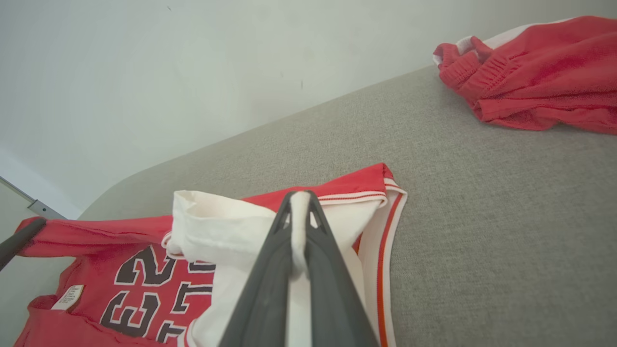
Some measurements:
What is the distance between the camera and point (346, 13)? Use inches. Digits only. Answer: 17.2
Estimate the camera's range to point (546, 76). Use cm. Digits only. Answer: 16.8
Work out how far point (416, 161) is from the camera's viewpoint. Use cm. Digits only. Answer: 20.0
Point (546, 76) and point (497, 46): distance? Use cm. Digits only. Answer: 8.4
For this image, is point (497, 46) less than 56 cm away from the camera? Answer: yes
